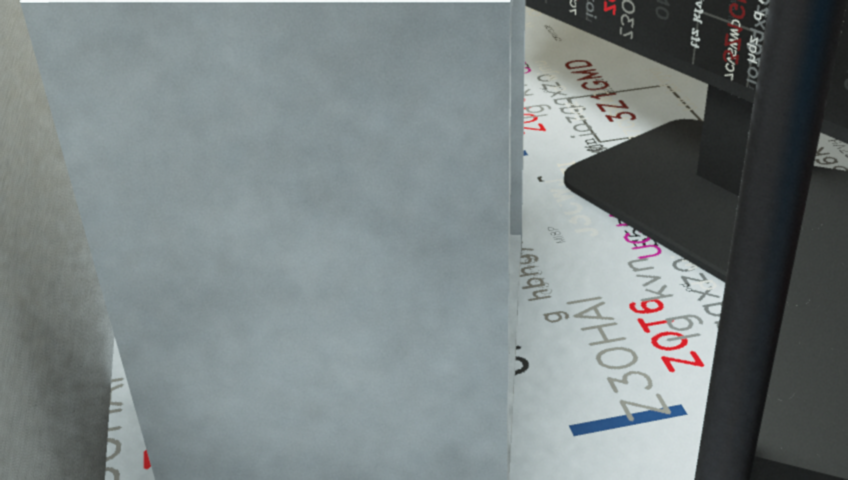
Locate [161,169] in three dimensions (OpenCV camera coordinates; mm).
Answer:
(-115, -31, 440)

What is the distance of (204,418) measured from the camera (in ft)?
1.73

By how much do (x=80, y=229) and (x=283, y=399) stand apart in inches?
9.06

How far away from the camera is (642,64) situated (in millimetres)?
1061

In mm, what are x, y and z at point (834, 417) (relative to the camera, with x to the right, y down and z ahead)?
(127, 55, 311)

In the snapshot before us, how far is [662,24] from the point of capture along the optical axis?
2.656 ft

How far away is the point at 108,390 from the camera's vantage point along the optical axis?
26.31 inches

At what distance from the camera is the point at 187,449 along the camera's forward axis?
0.54m

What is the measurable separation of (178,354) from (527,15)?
0.79m

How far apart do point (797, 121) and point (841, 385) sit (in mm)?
127

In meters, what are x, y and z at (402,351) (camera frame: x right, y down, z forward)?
(-0.010, 0.054, 0.485)

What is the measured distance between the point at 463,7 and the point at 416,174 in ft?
0.25

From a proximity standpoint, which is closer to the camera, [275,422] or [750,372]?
[750,372]

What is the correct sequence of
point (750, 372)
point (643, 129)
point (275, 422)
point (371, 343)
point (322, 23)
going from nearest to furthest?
point (750, 372) < point (322, 23) < point (371, 343) < point (275, 422) < point (643, 129)

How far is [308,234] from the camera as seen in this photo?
0.45 m

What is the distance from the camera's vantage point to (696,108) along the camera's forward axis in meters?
0.97

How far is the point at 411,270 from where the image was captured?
0.46m

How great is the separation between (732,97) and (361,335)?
441 millimetres

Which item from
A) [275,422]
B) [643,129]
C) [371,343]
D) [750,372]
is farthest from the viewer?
[643,129]

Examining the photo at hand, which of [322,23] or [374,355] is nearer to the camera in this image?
[322,23]

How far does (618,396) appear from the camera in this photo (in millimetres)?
651

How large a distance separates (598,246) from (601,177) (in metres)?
0.09

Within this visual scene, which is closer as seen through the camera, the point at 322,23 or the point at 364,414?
the point at 322,23
